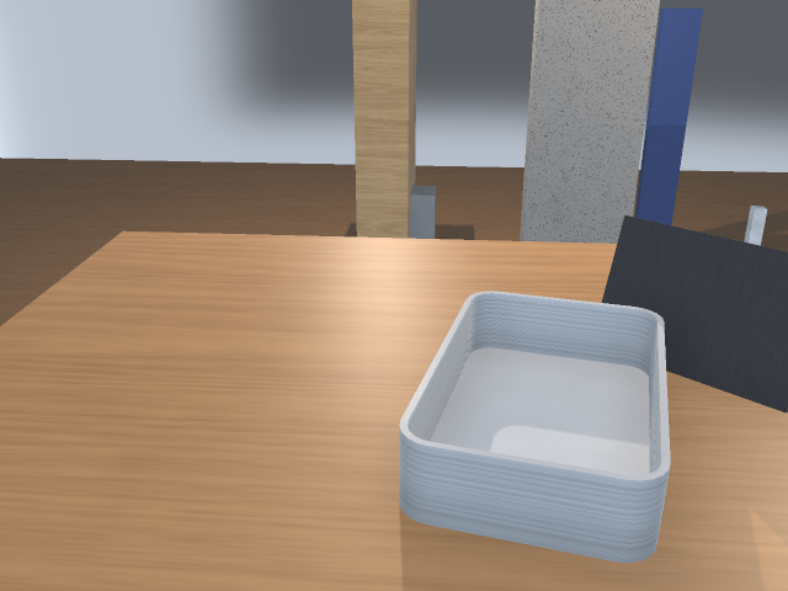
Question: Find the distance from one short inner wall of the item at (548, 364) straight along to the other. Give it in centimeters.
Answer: 22.5

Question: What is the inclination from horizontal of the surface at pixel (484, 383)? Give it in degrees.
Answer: 0

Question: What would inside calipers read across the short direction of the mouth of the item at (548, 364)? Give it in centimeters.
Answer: 14.3

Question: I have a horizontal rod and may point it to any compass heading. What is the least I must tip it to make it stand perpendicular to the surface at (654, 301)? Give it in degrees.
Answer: 18

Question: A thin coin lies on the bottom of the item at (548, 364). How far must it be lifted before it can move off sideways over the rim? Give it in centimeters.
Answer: 5.0

